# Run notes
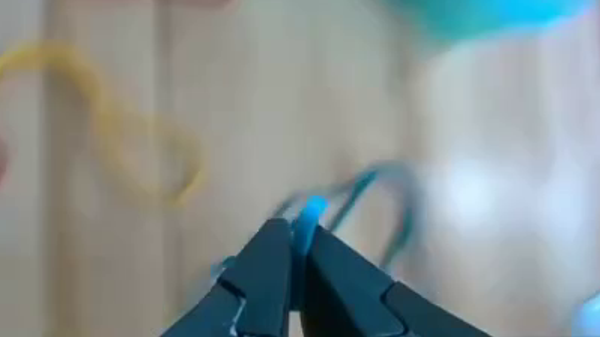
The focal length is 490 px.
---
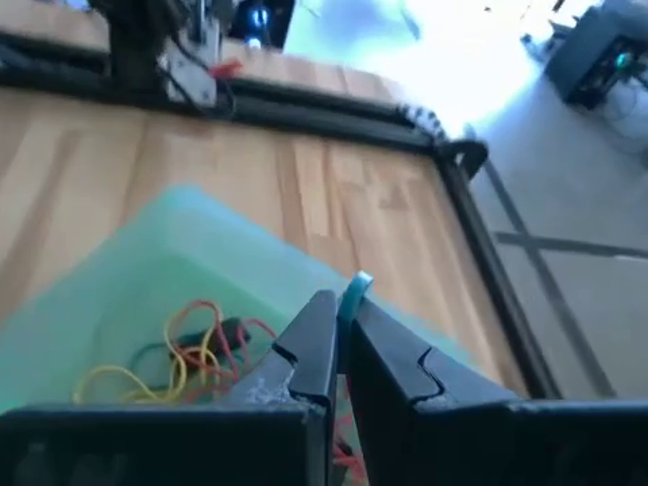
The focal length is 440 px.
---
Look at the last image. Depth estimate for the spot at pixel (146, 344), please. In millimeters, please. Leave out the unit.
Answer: 309
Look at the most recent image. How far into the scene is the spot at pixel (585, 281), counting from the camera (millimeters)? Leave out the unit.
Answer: 1881
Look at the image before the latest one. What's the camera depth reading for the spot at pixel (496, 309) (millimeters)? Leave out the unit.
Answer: 265
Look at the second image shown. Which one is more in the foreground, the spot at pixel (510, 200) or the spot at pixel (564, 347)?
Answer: spot at pixel (564, 347)
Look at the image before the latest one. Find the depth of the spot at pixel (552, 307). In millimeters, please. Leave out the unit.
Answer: 287
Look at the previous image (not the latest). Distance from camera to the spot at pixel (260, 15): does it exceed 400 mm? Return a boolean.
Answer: false
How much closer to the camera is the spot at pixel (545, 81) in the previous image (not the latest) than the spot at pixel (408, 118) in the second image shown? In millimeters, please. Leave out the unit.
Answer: 262
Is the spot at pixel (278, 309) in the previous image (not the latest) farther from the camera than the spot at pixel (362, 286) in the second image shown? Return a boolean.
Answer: false
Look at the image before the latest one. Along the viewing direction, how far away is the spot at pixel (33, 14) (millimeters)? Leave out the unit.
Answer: 167
